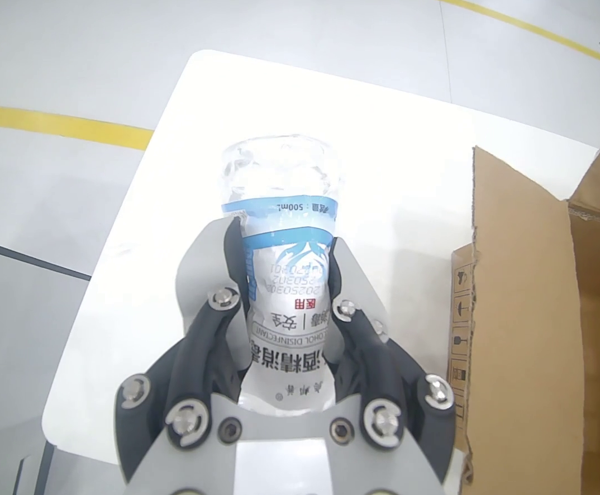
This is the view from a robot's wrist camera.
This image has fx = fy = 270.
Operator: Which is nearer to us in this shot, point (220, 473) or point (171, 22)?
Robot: point (220, 473)
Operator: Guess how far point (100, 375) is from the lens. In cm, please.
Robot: 28 centimetres
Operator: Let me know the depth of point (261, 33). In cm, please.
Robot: 131 centimetres
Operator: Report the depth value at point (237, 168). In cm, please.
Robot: 12 centimetres
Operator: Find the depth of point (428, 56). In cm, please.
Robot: 143 centimetres
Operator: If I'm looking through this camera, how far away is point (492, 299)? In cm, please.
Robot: 16 centimetres
